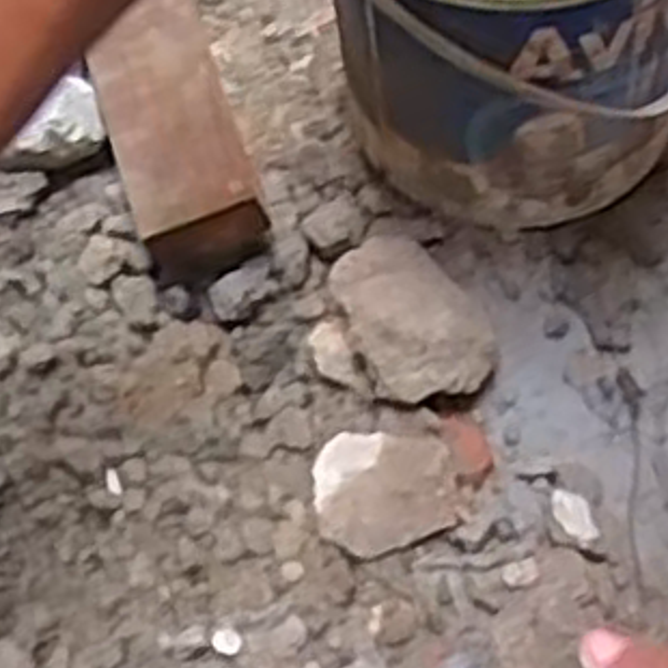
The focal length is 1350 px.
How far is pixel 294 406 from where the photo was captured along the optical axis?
2.117 feet

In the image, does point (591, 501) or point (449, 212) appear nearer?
point (591, 501)

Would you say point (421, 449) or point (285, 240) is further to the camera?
point (285, 240)

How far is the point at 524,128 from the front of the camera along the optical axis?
591mm

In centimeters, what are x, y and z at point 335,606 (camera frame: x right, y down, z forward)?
(0.1, 11.6, 59.5)

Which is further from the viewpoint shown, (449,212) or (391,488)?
(449,212)

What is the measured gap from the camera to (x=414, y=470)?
1.989ft

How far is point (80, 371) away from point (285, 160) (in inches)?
6.06

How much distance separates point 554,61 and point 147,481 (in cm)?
26.1

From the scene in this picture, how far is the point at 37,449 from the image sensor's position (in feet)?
2.066

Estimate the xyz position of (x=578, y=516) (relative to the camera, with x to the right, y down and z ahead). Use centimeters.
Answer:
(10.7, 7.9, 59.6)

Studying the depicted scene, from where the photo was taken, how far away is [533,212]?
0.658 metres

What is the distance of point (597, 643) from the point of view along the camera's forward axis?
424 millimetres

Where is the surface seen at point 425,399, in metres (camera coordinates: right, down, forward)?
(0.041, 0.029, 0.610)

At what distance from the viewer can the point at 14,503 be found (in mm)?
619

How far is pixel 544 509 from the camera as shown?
61.2cm

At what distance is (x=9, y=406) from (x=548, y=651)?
0.266m

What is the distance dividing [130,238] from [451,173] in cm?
16.2

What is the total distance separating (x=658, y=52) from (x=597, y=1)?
70mm

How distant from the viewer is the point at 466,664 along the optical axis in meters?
0.588

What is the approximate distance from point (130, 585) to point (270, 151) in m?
0.234
